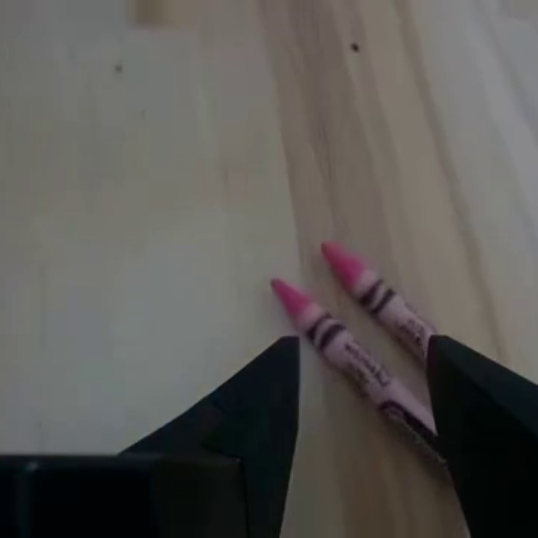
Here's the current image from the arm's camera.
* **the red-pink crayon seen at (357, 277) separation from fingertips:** 1.1 inches.
